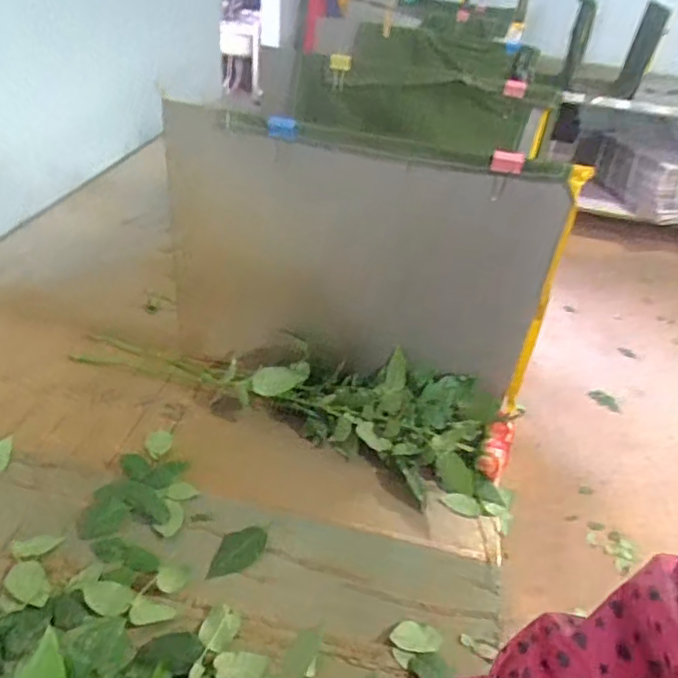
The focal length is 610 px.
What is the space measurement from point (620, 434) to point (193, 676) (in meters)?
1.742

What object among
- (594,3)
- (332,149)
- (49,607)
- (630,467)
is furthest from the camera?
(594,3)

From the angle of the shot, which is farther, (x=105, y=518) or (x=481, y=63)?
(x=481, y=63)

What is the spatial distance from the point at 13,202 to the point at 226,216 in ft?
4.443

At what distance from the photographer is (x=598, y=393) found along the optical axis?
6.902 feet

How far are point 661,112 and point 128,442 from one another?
236.1cm

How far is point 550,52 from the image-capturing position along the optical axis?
2.438 meters

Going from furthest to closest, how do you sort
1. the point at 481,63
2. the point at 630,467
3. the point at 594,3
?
the point at 594,3
the point at 630,467
the point at 481,63

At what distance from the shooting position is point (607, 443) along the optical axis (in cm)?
192.1

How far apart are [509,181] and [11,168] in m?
1.614

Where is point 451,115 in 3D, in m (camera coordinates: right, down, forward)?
(0.189, -0.376, 1.024)

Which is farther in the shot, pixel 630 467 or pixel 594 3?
pixel 594 3

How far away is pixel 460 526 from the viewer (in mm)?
752

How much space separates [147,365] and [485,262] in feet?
1.693

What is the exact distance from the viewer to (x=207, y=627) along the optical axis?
613 millimetres

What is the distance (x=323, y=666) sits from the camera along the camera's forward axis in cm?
59.5

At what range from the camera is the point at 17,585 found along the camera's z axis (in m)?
0.618

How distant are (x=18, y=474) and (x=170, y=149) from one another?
0.438m

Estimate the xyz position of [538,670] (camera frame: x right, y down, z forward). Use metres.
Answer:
(0.121, 0.202, 0.371)

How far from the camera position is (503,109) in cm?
99.8

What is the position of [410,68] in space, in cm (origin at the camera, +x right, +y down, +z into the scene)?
(11.8, -44.6, 100.3)

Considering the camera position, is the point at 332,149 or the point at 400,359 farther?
the point at 400,359

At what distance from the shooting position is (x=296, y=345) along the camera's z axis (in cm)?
87.1
